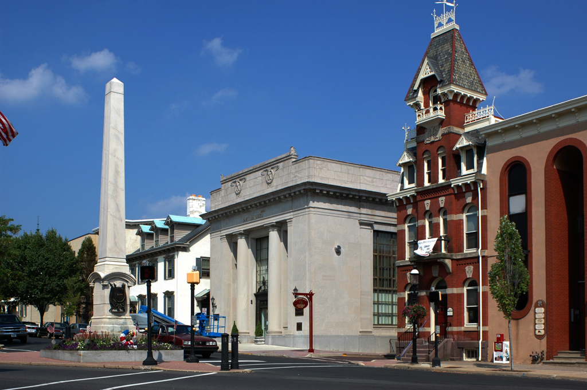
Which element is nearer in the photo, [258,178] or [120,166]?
[120,166]

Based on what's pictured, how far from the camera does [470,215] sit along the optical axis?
34438 millimetres

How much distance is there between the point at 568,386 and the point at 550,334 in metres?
11.4

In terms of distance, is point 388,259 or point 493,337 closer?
point 493,337

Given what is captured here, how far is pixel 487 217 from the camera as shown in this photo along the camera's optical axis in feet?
109

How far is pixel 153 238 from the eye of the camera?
6794 cm

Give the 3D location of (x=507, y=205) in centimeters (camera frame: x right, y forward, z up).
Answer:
(1067, 3234, -54)

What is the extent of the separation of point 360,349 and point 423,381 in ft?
83.1

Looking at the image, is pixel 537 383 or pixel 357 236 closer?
pixel 537 383

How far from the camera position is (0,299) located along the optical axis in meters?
67.8

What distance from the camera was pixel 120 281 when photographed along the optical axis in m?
26.8

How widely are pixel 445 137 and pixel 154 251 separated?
3639cm

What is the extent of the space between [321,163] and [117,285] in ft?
69.1

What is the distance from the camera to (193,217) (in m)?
68.9

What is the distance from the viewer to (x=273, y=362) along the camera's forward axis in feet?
93.7

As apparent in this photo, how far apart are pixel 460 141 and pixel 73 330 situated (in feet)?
102

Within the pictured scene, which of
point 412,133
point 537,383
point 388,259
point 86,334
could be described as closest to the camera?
point 537,383

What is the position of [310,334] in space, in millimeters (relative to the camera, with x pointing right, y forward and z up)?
(1037, 39688, -8576)

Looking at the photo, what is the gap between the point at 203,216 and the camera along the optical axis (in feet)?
180

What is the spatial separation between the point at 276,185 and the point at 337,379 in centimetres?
2920

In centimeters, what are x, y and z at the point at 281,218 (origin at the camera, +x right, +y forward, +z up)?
(-84, 4641, -168)

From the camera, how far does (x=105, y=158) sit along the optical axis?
27375mm

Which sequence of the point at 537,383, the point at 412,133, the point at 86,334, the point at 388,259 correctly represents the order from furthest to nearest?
1. the point at 388,259
2. the point at 412,133
3. the point at 86,334
4. the point at 537,383
